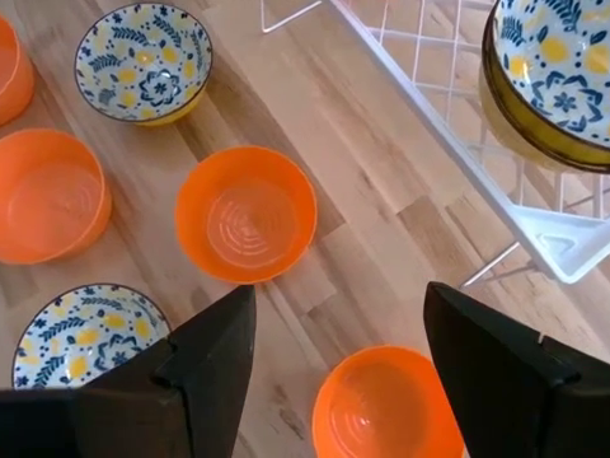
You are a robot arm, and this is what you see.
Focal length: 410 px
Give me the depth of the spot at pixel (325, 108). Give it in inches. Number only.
16.8
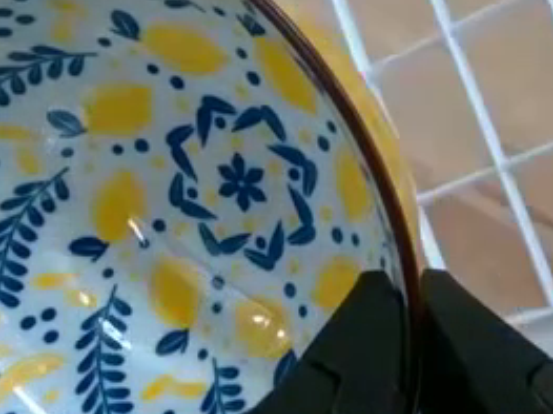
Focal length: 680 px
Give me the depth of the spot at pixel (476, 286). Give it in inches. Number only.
12.4
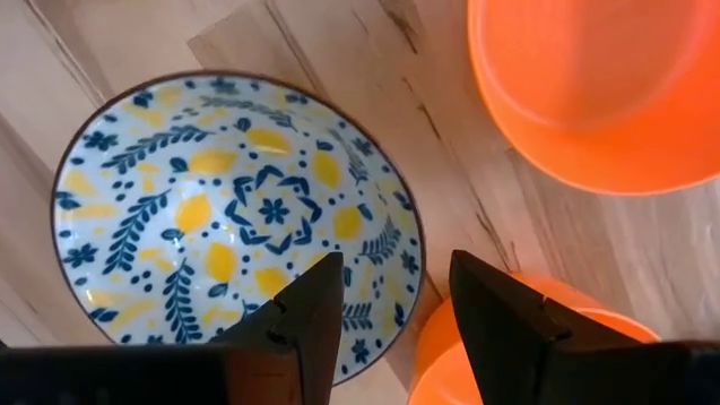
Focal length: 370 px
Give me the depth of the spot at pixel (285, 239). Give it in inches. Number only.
6.7
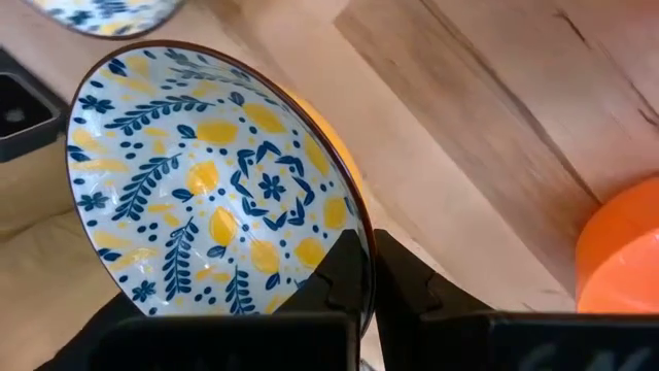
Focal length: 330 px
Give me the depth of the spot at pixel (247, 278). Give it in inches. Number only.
6.4
